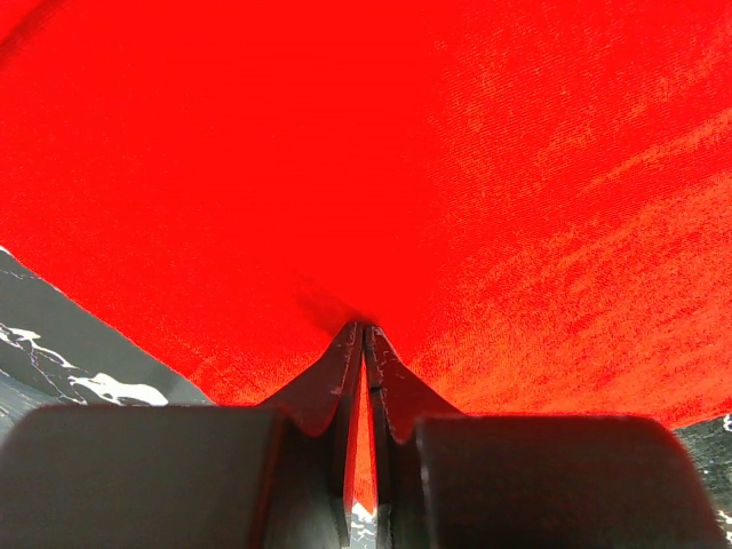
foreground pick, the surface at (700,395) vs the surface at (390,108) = surface at (390,108)
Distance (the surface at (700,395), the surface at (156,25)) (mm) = 205
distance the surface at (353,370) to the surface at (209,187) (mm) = 63
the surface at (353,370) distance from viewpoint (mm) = 110
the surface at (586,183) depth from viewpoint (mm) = 115
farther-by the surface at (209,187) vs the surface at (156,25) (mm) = 23
